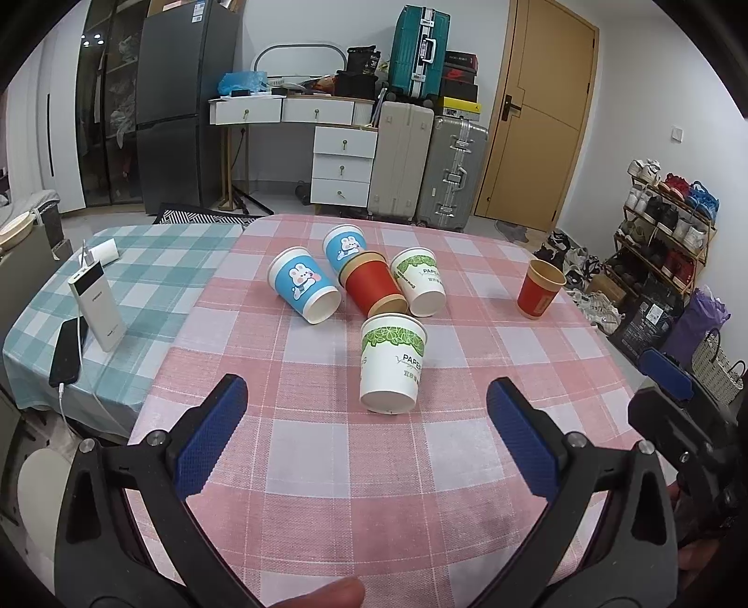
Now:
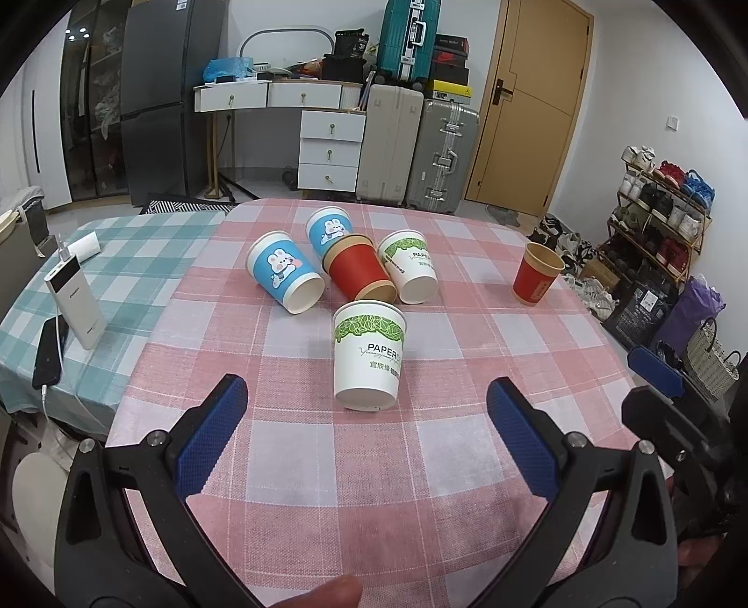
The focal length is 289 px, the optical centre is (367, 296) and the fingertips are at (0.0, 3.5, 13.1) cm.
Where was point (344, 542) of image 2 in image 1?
[355, 531]
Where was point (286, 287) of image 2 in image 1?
[306, 299]
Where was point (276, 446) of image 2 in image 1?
[294, 443]
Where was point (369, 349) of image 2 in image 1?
[391, 357]
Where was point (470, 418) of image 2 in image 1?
[473, 421]
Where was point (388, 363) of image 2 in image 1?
[410, 370]
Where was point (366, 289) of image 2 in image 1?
[379, 303]
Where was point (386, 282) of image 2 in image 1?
[398, 296]
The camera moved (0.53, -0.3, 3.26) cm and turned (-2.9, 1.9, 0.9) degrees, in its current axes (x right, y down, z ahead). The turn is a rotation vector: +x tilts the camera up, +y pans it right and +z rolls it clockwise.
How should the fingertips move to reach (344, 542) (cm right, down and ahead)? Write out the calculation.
In image 1: (355, 531)
Lens distortion: too large to triangulate
Depth ≈ 17.9 cm
Right of the camera ≈ -2.0 cm
Down from the camera ≈ 21.0 cm
Offset = (right, down, depth) - fingertips = (-2.0, 21.0, 17.9) - (0.0, 3.5, 13.1) = (-2.0, 17.5, 4.8) cm
Would closing now pinch that exact spot? no
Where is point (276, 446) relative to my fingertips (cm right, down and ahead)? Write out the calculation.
In image 1: (294, 443)
Lens distortion: too large to triangulate
Depth ≈ 24.3 cm
Right of the camera ≈ -8.9 cm
Down from the camera ≈ 14.6 cm
Offset = (right, down, depth) - fingertips = (-8.9, 14.6, 24.3) - (0.0, 3.5, 13.1) = (-8.9, 11.1, 11.2) cm
Would closing now pinch that exact spot? no
